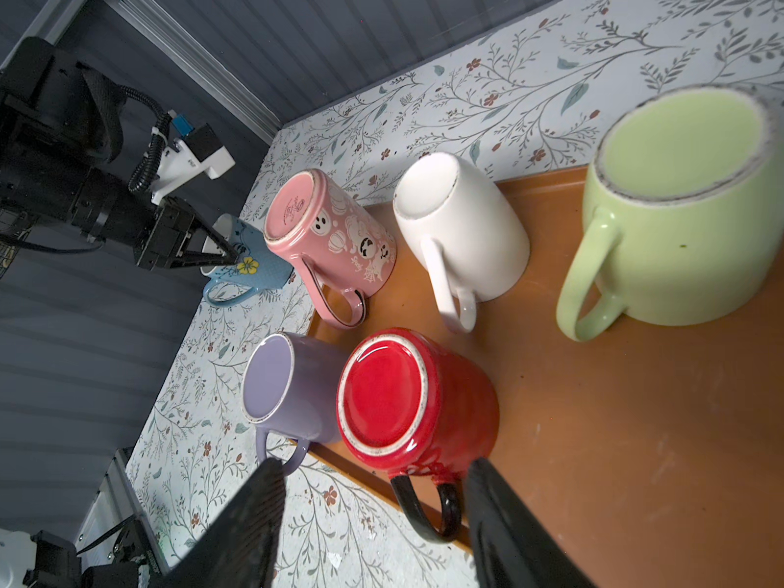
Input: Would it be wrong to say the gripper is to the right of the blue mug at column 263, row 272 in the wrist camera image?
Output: no
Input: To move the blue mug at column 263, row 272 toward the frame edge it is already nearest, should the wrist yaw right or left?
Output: right
